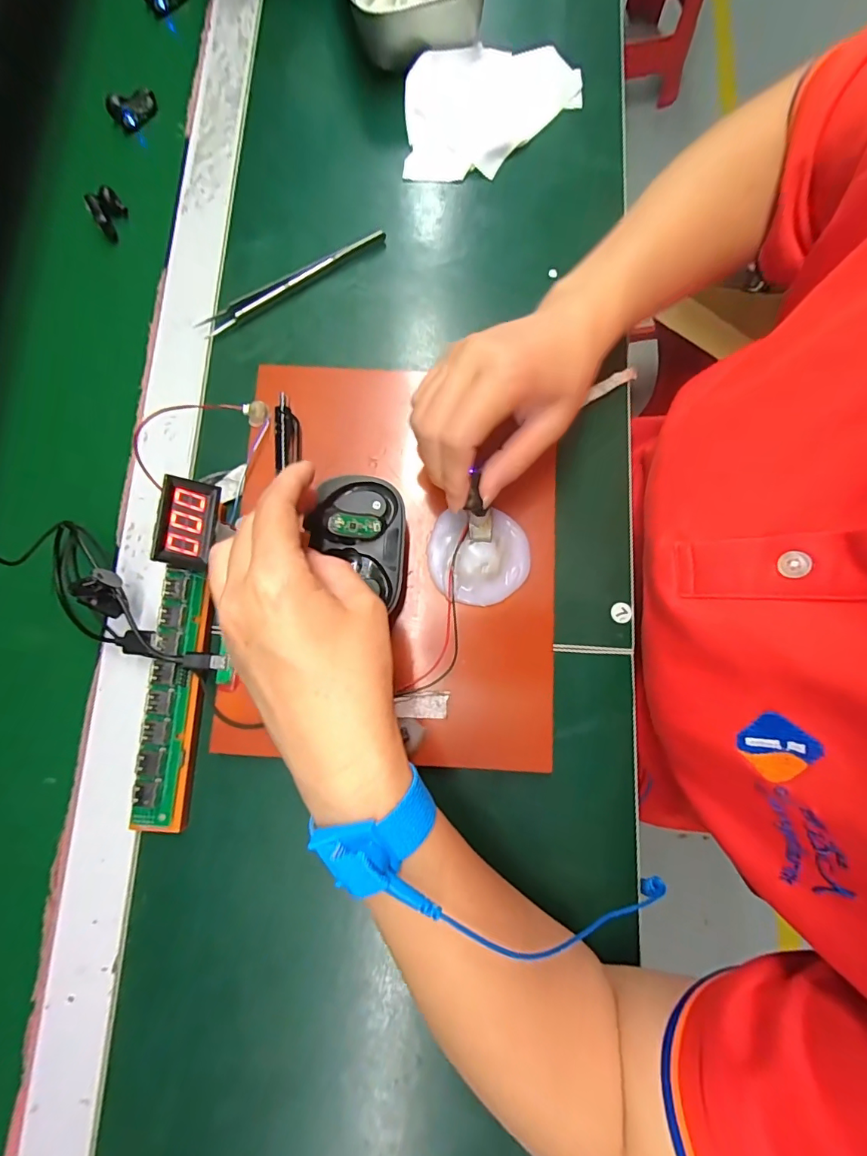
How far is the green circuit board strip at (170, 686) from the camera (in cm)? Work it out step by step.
Edge pixels: (189, 573), (157, 833)
Real size parallel to the image plane: about 15.6 cm
Size in pixels = sqrt((189 - 157)^2 + (833 - 573)^2) = 262 px
Focal length: about 480 px
Distance = focal length * real size / size in pixels = 480 * 15.6 / 262 = 28.6 cm
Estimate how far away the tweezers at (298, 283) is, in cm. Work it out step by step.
Edge pixels: (209, 329), (381, 230)
Real size parallel to the image plane: about 14.3 cm
Size in pixels = sqrt((381 - 209)^2 + (329 - 230)^2) = 198 px
Distance = focal length * real size / size in pixels = 480 * 14.3 / 198 = 34.7 cm
